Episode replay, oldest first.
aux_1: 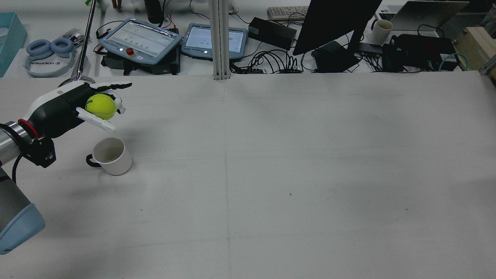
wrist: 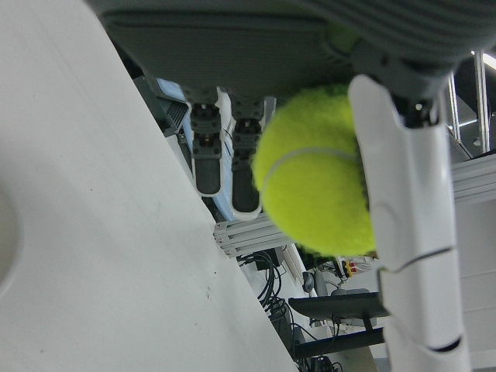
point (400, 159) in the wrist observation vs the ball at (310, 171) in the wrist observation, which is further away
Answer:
The ball at (310, 171) in the wrist observation sits farther back.
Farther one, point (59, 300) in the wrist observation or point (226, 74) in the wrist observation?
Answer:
I think point (59, 300) in the wrist observation.
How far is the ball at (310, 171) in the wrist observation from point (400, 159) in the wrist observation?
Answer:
It's about 27 mm.
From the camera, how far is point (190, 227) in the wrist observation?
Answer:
It's 583 mm away.
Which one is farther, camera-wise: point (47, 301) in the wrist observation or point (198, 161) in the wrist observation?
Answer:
That would be point (47, 301) in the wrist observation.
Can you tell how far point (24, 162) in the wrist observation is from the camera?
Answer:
That's 327 mm.
